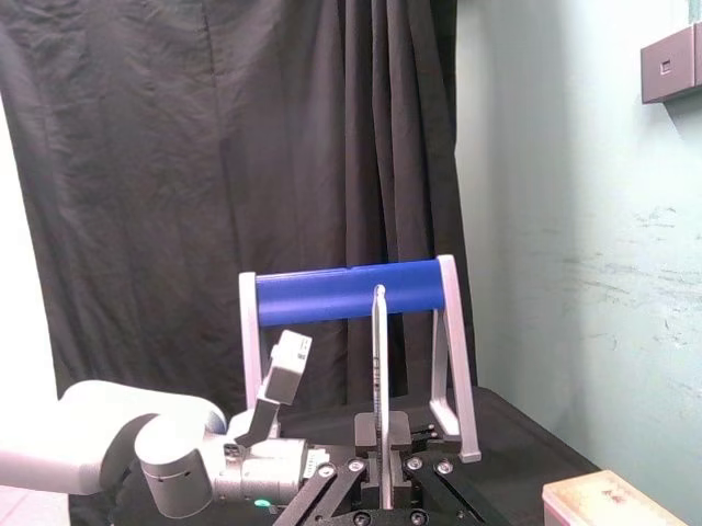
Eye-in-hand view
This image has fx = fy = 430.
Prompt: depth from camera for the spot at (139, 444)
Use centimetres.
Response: 38.0 centimetres

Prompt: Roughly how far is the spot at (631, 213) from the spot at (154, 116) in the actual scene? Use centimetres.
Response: 125.5 centimetres

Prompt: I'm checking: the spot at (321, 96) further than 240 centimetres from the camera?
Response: no

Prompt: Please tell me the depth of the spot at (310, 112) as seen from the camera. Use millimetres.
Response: 1203 millimetres

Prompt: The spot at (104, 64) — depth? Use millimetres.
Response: 1282 millimetres

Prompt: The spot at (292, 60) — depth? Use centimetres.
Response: 120.4 centimetres

